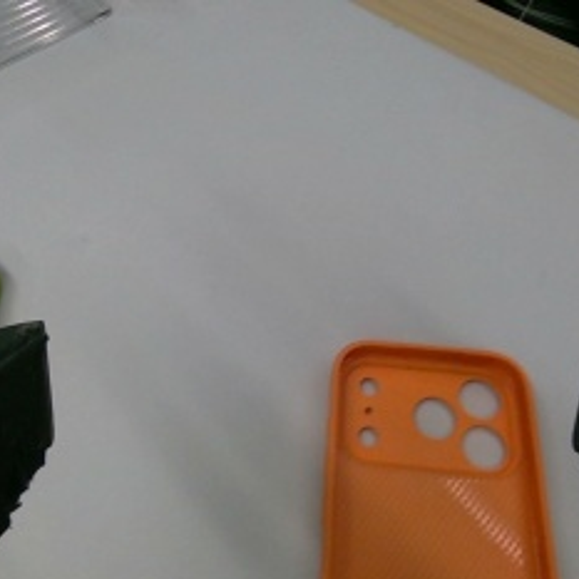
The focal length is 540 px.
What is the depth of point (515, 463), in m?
0.198
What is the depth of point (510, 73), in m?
0.353
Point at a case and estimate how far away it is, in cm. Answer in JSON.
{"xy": [438, 478], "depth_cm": 19.6}
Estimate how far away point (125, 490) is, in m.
0.197
